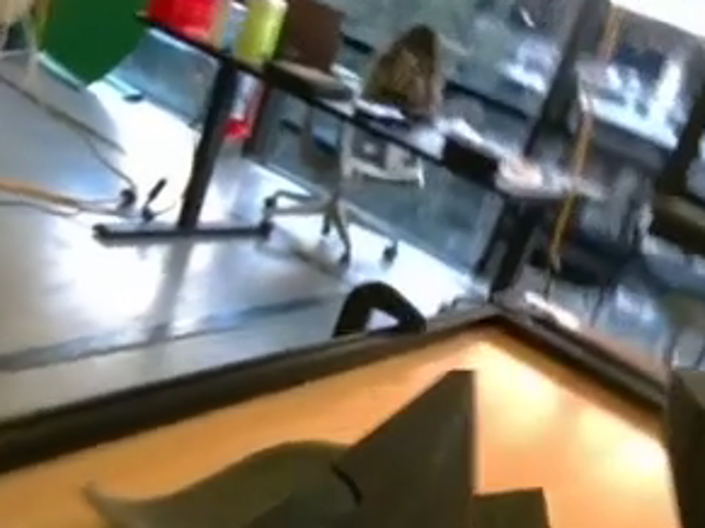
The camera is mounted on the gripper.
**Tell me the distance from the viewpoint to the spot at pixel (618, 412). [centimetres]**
Its depth is about 71.7 cm.

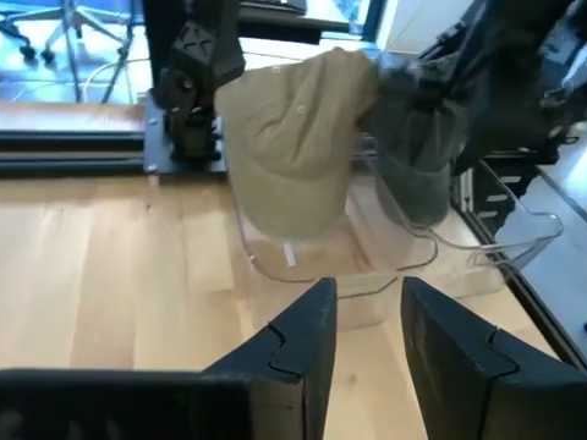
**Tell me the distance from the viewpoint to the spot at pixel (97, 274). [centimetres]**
Its depth is about 41.3 cm.

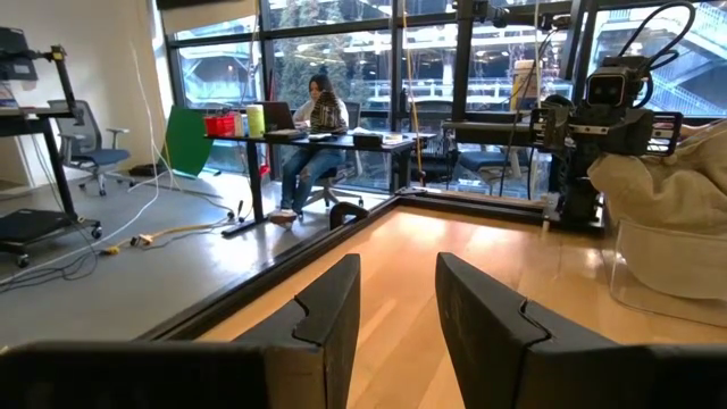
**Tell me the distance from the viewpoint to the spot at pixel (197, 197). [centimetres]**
Its depth is about 390.2 cm.

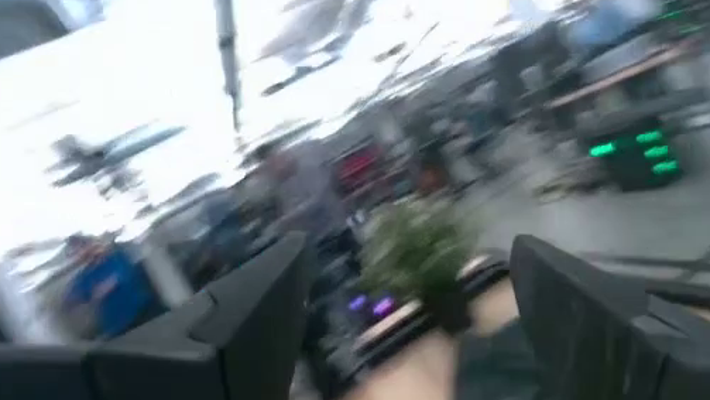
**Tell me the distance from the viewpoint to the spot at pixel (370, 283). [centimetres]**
Its depth is about 69.3 cm.

